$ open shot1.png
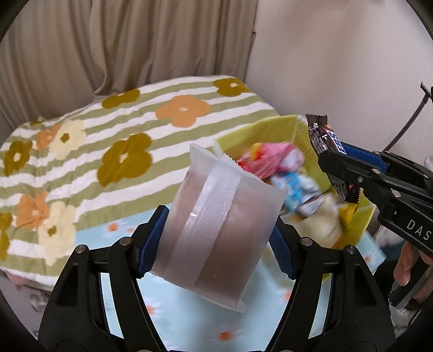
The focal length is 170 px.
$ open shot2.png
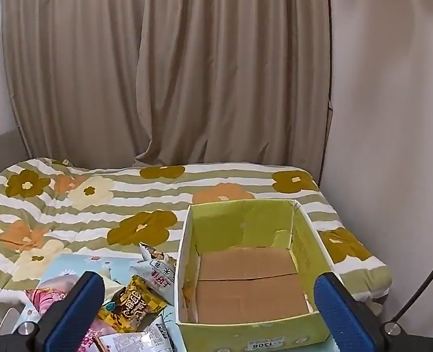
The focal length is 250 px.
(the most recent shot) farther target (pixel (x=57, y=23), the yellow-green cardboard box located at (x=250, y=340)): Pixel (x=57, y=23)
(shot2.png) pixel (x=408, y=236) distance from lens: 679 mm
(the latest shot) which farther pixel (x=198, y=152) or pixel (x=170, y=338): Pixel (x=198, y=152)
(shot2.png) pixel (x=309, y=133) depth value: 1472 mm
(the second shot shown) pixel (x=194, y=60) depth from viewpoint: 1340 mm
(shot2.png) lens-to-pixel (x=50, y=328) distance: 61 mm
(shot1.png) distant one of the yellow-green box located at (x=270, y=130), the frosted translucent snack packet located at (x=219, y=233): The yellow-green box
